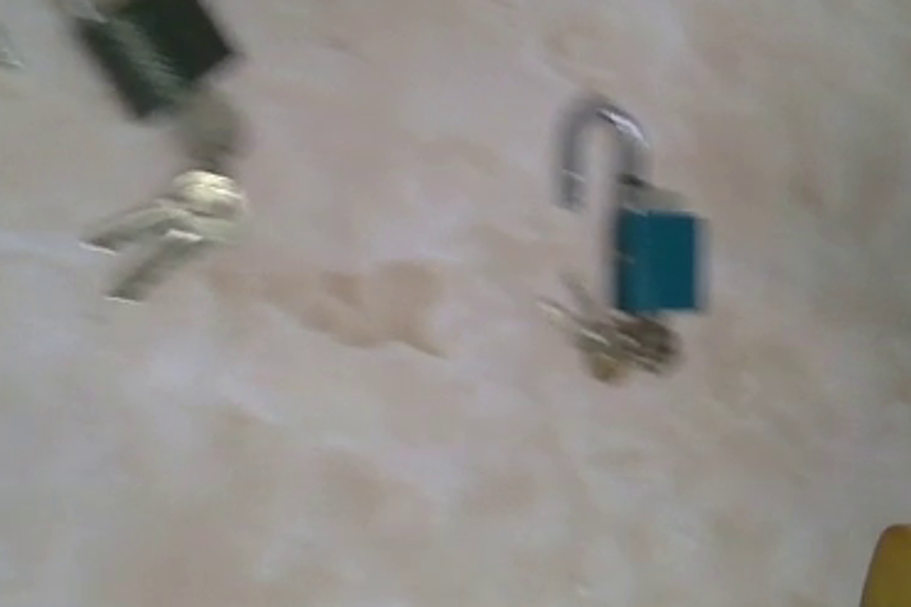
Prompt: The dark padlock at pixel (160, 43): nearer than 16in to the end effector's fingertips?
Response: yes

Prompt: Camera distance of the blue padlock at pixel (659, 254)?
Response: Depth: 13.1in.

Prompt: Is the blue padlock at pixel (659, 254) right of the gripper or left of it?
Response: For the blue padlock at pixel (659, 254), it's right.

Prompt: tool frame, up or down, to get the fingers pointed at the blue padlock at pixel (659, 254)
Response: Go down.

